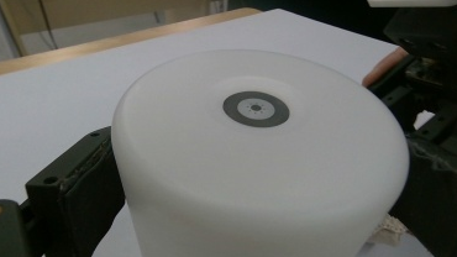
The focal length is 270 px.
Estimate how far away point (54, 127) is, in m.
0.25
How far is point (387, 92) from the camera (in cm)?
16.6
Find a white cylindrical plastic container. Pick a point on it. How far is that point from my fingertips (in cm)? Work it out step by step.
Where the fingertips would meet: pixel (243, 138), depth ≈ 11.2 cm
White cylindrical plastic container: pixel (261, 171), depth ≈ 5.4 cm
Forward = object depth − fingertip depth = 5.4 − 11.2 = -5.8 cm
Right of the fingertips ≈ -0.2 cm
Down from the fingertips ≈ 0.6 cm
Total distance = √(forward² + right² + down²) = √((-5.8)² + (-0.2)² + 0.6²) = 5.8 cm
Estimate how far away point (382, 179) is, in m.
0.05
